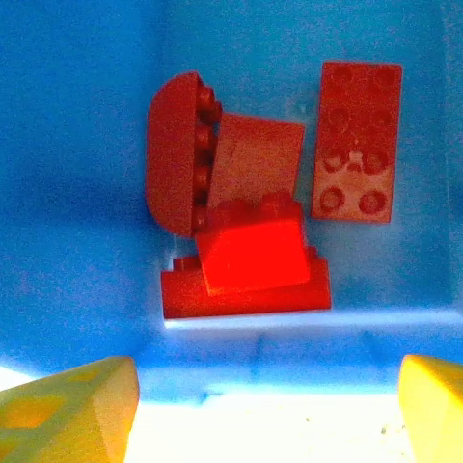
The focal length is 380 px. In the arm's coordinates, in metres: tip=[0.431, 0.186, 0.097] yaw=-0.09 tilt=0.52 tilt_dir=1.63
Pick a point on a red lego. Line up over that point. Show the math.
Red lego: pixel (360, 94)
Going straight down, the gripper lands at: (279, 324)
Offset right in the image ≈ 0.033 m
Offset up in the image ≈ 0.091 m
Image right, in the arm's axes = (cos(yaw), sin(yaw)) = (cos(-0.09), sin(-0.09)) = (0.996, -0.090)
Image up, in the arm's axes = (-sin(yaw), cos(yaw)) = (0.090, 0.996)
Move = offset right · image right + offset up · image up = 0.033 · (0.996, -0.090) + 0.091 · (0.090, 0.996) = (0.041, 0.088) m
Goal = tip + move = (0.431, 0.186) + (0.041, 0.088) = (0.472, 0.274) m
Length of the move = √(0.041² + 0.088²) = 0.097 m
Lined up before moving (within 0.02 m)? 0.097 ≥ 0.02, so no
